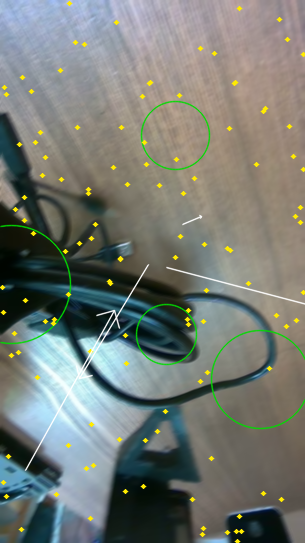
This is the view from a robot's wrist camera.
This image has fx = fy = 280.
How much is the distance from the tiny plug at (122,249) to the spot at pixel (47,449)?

33.8 centimeters

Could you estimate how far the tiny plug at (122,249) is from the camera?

The camera is 25.5 centimeters from the tiny plug at (122,249).

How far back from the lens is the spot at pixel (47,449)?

About 39.9 centimeters.

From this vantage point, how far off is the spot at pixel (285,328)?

Its depth is about 31.8 centimeters.

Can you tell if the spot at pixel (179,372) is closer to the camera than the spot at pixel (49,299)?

No

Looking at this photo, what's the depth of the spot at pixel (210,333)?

The depth is 31.2 centimeters.

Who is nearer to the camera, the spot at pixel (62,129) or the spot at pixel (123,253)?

That would be the spot at pixel (62,129).

